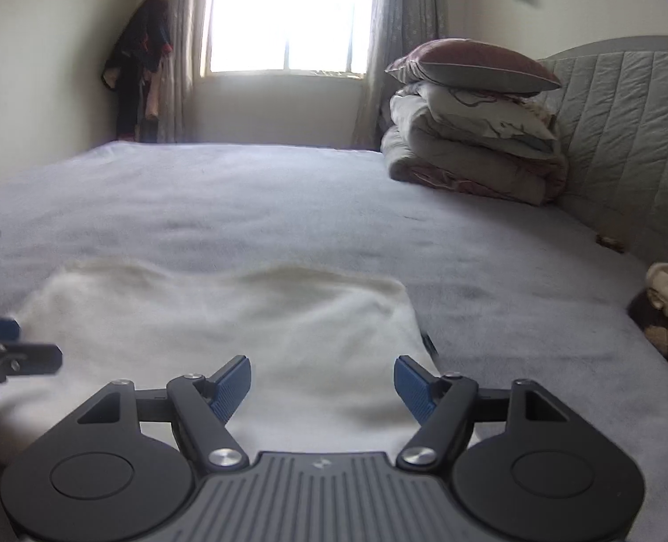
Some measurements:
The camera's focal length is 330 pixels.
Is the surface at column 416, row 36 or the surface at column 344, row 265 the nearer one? That's the surface at column 344, row 265.
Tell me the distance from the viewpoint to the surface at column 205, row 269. Looks like 31.0 centimeters.
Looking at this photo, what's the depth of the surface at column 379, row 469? Estimated at 5.4 centimeters.
